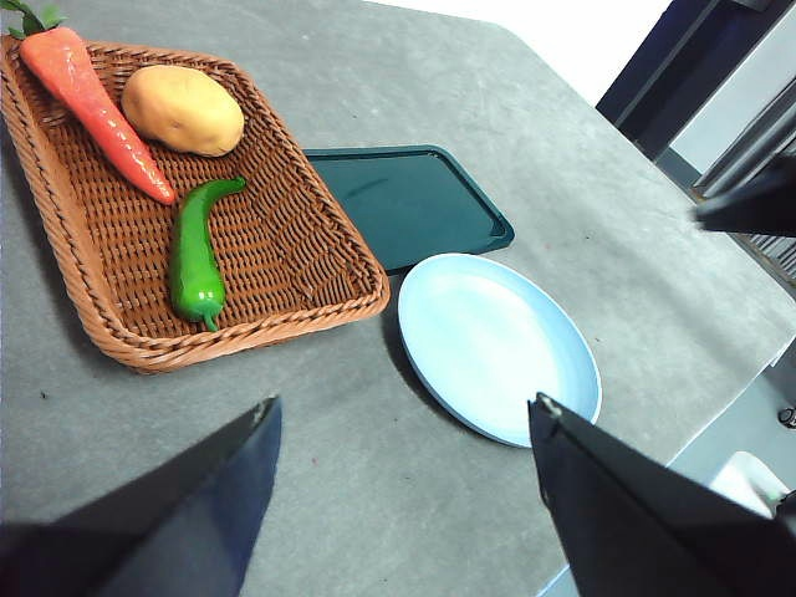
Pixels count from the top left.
Is the orange carrot past the 20 centimeters mark from the gripper's fingertips when measured in a straight line?
A. No
B. Yes

B.

can you tell me if the orange carrot is down or up from the green pepper in the picture?
A. up
B. down

A.

Someone wants to drag the green pepper to the brown wicker basket at x=75, y=268. Do they drag it right or left in the picture?
A. right
B. left

B.

